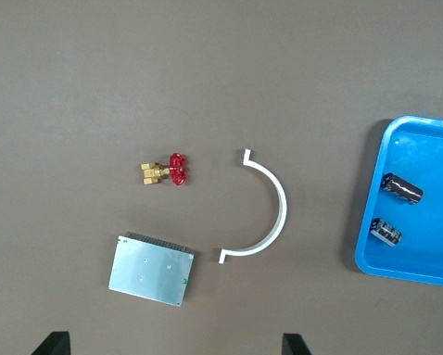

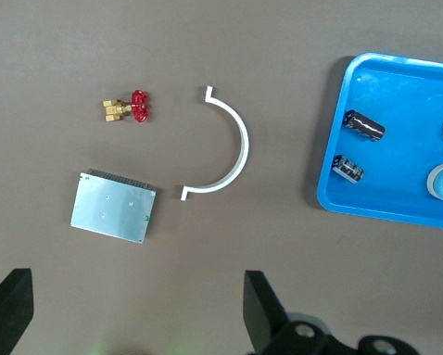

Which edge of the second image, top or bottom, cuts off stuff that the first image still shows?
top
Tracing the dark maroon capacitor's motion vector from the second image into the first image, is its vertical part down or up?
down
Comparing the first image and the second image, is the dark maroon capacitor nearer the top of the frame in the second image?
yes
